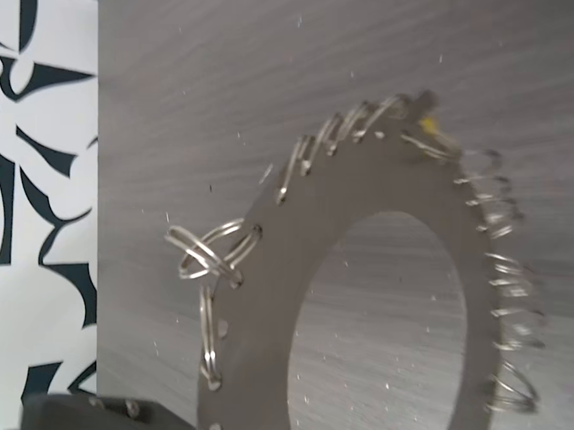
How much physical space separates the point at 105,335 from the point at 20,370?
0.558 ft

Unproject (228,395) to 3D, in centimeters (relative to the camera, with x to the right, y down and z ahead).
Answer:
(-1.5, 4.0, 10.3)

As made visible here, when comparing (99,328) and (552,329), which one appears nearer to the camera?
(552,329)

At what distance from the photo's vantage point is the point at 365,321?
0.33m

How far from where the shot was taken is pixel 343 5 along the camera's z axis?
34.7 centimetres

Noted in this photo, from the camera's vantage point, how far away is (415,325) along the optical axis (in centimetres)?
30.0

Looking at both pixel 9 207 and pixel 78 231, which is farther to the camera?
pixel 78 231

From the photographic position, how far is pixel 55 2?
718 mm

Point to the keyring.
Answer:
(361,181)

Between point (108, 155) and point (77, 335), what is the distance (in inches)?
12.68

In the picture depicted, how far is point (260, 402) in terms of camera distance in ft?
0.35

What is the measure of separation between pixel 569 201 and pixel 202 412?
22.0 centimetres

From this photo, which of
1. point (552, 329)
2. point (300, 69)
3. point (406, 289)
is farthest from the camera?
point (300, 69)

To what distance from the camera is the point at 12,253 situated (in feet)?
2.20

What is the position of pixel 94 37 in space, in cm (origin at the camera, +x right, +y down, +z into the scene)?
(-36.4, -31.2, 76.9)

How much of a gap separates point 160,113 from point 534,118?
0.42 meters

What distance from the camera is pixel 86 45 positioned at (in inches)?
29.84

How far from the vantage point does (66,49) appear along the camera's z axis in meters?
0.73
